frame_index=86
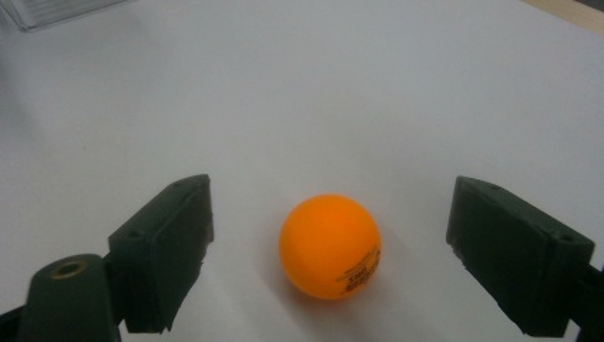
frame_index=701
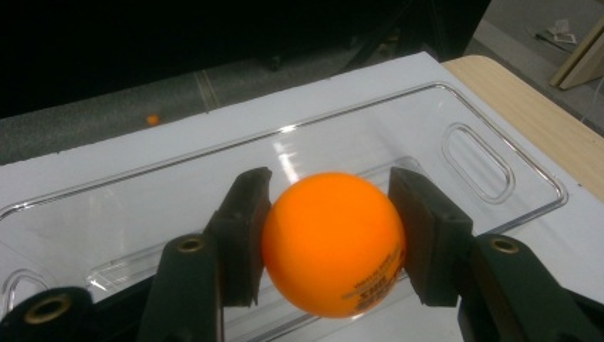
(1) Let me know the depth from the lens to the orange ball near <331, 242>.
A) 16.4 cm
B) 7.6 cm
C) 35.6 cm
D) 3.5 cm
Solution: B
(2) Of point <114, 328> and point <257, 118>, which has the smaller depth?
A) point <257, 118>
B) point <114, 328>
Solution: B
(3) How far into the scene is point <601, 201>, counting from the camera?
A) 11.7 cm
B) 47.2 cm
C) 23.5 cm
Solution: C
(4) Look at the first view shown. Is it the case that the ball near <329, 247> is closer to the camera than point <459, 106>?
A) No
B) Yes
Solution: B
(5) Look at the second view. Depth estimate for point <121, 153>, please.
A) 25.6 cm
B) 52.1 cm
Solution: A
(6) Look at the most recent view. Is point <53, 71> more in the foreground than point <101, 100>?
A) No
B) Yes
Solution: B
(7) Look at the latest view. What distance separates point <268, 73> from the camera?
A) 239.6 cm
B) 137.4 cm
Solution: B
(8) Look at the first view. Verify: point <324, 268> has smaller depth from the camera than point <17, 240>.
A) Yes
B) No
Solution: A
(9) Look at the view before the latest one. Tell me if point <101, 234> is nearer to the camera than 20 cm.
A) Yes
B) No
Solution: A
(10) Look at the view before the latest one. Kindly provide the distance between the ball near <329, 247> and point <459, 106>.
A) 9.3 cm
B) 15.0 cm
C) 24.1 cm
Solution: B
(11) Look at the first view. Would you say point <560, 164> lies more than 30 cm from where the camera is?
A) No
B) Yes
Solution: A
